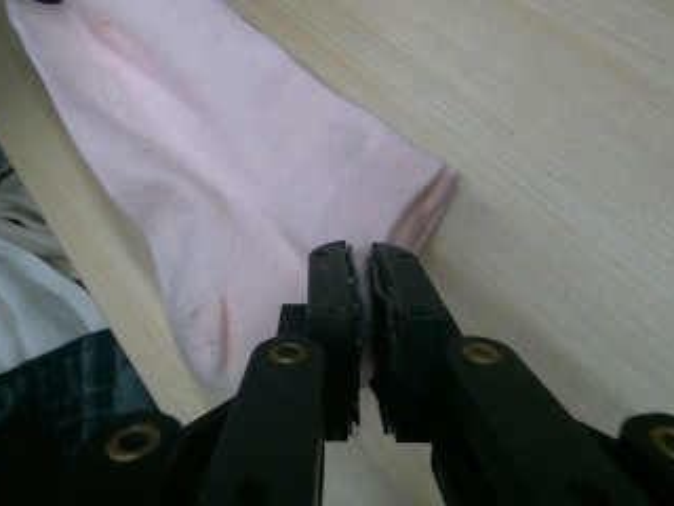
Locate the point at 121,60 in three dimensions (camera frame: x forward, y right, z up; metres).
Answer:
(0.156, -0.075, 0.067)

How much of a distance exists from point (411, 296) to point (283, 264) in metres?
0.034

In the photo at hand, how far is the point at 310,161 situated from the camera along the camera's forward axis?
4.68 inches

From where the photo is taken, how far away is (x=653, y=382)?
0.124 meters

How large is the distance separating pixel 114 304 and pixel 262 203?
0.089 m

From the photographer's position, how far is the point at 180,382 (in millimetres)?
154

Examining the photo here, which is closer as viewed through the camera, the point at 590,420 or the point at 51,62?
the point at 590,420

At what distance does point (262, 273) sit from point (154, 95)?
0.282 ft

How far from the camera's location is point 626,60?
0.149 m

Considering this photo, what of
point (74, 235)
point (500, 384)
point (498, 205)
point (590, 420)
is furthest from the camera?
point (74, 235)

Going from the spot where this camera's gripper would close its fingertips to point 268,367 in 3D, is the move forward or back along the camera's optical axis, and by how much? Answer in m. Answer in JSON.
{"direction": "back", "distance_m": 0.048}

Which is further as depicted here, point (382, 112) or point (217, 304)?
point (382, 112)

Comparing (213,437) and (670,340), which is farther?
(670,340)

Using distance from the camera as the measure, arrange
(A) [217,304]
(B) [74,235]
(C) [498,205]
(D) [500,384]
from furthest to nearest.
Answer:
1. (B) [74,235]
2. (C) [498,205]
3. (A) [217,304]
4. (D) [500,384]

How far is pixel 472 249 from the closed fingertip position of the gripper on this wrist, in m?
0.049

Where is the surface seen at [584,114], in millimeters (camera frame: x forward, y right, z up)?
(147, 78, 44)

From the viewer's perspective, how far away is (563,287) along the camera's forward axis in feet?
0.443

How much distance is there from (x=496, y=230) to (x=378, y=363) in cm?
7.7

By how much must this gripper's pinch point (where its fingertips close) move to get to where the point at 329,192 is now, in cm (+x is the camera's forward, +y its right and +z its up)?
(-0.3, -0.6, 2.1)

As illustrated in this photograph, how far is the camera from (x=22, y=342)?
22.1 centimetres

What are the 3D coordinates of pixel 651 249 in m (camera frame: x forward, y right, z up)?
(0.132, 0.089, 0.001)

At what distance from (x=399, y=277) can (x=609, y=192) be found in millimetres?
91

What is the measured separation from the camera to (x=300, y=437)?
2.10 inches

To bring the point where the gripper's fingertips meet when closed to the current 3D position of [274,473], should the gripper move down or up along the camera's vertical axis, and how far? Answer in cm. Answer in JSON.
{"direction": "down", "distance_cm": 1.7}

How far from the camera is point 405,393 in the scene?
74mm

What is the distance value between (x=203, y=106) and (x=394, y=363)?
11.0 centimetres

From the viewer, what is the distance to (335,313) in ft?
0.252
